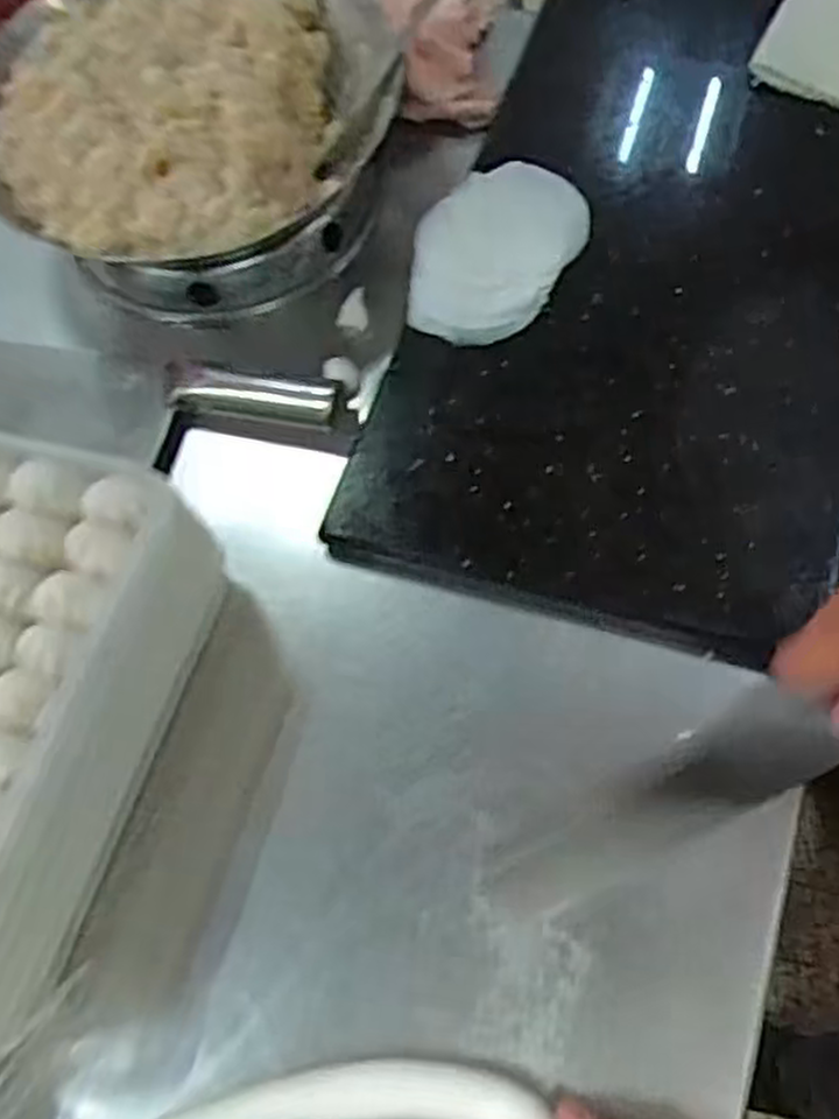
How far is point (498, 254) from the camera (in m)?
0.63
